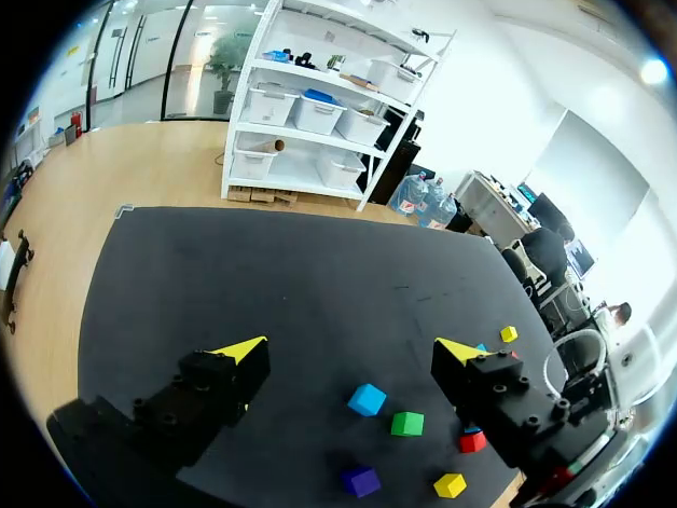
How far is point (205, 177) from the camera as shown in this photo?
4.944ft

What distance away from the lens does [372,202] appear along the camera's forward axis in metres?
2.08

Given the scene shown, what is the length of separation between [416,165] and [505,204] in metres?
1.07

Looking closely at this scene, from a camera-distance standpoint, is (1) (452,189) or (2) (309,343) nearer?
(2) (309,343)

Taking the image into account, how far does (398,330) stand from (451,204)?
1912 millimetres

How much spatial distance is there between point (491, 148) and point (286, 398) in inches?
119.72

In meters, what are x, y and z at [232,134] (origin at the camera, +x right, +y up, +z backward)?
(-0.651, 0.724, -1.131)

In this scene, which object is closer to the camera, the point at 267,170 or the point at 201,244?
the point at 201,244

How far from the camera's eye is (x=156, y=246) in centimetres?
26.9

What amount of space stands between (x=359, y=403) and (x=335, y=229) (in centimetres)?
32.8

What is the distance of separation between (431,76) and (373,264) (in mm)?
1482

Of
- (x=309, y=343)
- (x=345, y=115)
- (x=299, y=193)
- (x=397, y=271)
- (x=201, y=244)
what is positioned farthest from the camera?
(x=299, y=193)

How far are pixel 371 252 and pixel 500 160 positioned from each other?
117.07 inches

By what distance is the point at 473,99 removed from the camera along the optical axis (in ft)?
5.36

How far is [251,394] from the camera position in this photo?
8.1 cm

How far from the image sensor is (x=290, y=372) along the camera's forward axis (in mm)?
242

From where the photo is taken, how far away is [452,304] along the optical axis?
43.5cm

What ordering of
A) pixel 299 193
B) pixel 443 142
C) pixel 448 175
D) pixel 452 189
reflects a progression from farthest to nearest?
1. pixel 452 189
2. pixel 448 175
3. pixel 443 142
4. pixel 299 193

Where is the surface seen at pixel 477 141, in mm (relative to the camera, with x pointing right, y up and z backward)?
(1567, 1304, -2018)

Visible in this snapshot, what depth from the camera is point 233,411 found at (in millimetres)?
63

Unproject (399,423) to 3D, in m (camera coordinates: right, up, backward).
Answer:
(0.074, -0.213, -0.219)

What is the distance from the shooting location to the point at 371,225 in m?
0.51

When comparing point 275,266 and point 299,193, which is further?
point 299,193
